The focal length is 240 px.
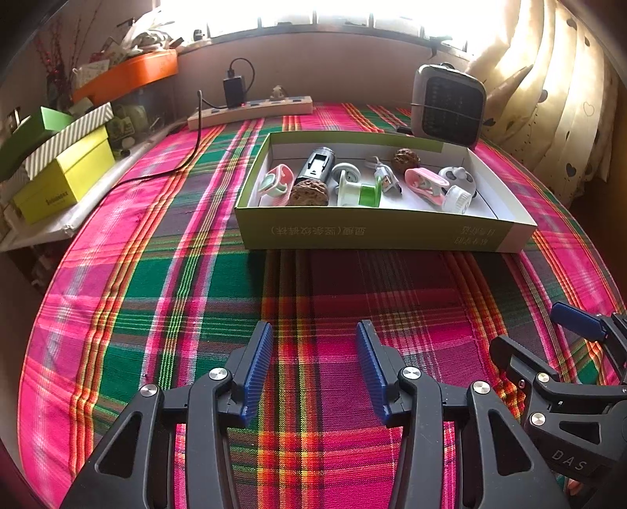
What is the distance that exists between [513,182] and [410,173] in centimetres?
23.0

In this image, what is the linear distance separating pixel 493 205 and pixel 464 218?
0.365ft

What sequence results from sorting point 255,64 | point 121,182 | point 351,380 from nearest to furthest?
point 351,380 < point 121,182 < point 255,64

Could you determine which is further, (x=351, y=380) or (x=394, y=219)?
(x=394, y=219)

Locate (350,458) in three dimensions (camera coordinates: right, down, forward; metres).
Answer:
(0.017, 0.089, 0.085)

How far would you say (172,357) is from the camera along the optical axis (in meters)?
0.116

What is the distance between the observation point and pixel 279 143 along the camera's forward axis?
0.781 feet

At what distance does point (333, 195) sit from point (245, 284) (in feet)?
0.363

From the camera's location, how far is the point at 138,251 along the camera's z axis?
170 mm

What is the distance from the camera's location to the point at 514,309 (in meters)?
0.131

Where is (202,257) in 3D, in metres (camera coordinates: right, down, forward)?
(-0.081, -0.007, 0.164)

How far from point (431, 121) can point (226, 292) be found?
349 mm

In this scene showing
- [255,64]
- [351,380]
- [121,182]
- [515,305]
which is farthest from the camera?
[255,64]

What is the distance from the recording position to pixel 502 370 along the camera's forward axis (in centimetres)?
10.4

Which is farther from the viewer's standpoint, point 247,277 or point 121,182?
point 121,182

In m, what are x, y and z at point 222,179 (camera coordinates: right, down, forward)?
(-0.099, -0.095, 0.237)

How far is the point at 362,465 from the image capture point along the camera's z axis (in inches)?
3.22

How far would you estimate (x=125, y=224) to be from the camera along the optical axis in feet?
0.641

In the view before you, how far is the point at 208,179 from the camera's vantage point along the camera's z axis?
9.36 inches

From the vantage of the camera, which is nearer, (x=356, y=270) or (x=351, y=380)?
(x=351, y=380)

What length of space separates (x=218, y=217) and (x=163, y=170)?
6.66 inches

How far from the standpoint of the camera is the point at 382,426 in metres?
0.094

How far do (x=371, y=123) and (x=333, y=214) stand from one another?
0.332 meters
